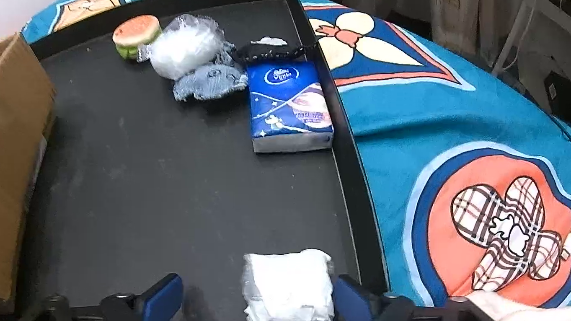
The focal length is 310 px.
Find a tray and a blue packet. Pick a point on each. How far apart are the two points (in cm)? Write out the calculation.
Tray: pixel (149, 185), depth ~ 20.0 cm
Blue packet: pixel (289, 110), depth ~ 19.3 cm
Gap in the image plane ~ 10.4 cm
Depth gap = 20.0 - 19.3 = 0.7 cm
Distance = sqrt(gap in the image plane**2 + depth gap**2) = sqrt(10.4**2 + 0.7**2) = 10.4 cm
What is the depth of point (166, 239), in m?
0.180
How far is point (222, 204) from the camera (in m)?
0.189
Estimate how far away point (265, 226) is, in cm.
18.1
